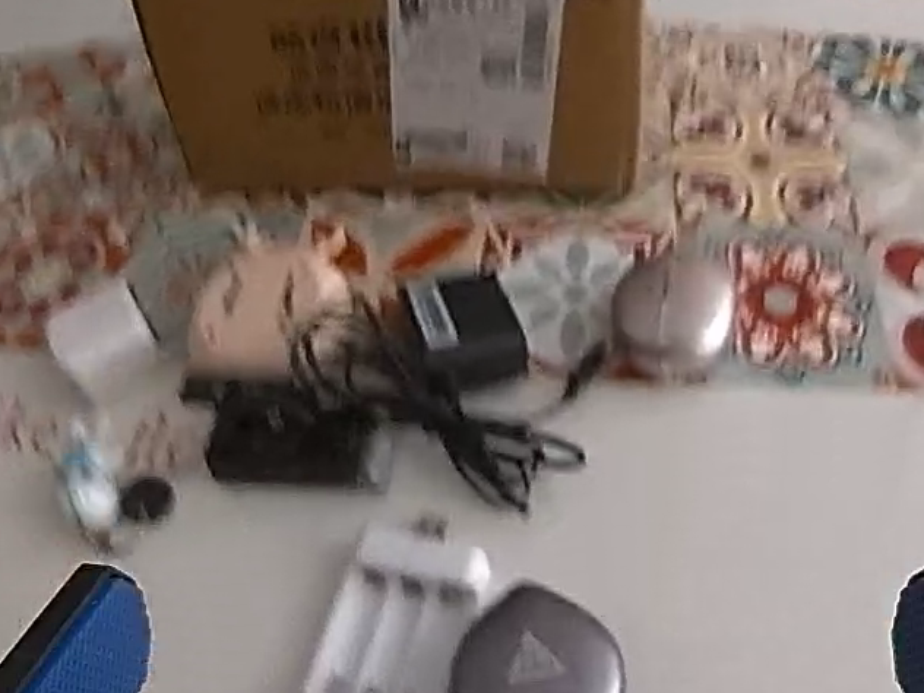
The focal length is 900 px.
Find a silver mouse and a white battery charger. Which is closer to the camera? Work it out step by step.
Silver mouse: pixel (673, 313), depth ≈ 35.2 cm
White battery charger: pixel (395, 642), depth ≈ 28.8 cm
Compare the depths: 28.8 < 35.2
Closer: white battery charger
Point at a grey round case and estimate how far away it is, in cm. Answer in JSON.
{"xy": [541, 676], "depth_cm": 25.8}
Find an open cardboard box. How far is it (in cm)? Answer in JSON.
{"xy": [407, 25], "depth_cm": 37.6}
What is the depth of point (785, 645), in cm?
28.2
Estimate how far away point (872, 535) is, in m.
0.307
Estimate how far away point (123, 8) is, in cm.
64.6
